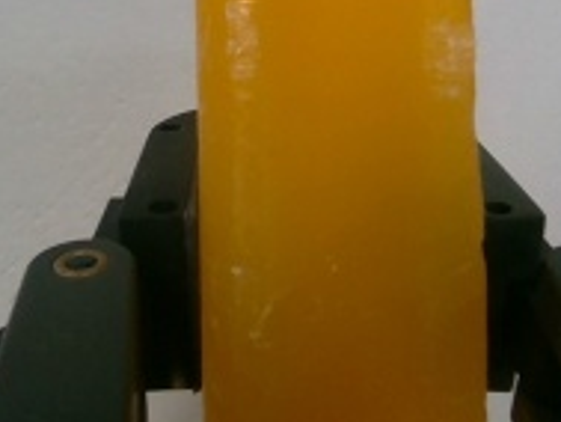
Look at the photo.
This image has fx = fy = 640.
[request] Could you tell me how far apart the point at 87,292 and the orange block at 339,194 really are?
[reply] 30 millimetres
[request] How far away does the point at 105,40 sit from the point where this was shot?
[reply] 160 millimetres
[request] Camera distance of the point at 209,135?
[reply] 78 millimetres
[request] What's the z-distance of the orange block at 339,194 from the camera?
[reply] 75 millimetres
